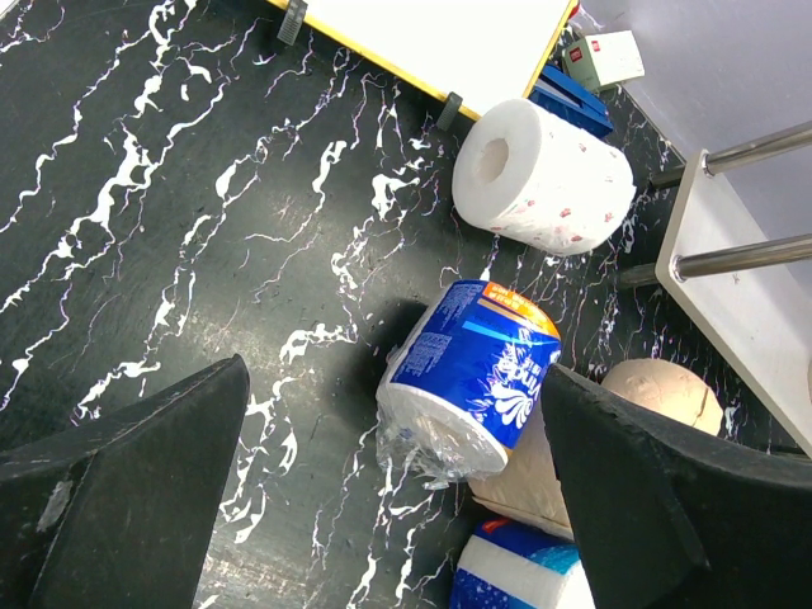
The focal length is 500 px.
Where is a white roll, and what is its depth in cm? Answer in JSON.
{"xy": [537, 183], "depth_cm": 37.6}
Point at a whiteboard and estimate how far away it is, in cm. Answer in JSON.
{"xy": [477, 50], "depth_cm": 41.7}
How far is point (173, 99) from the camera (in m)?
0.332
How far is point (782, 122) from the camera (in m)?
0.613
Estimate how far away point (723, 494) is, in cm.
6.4
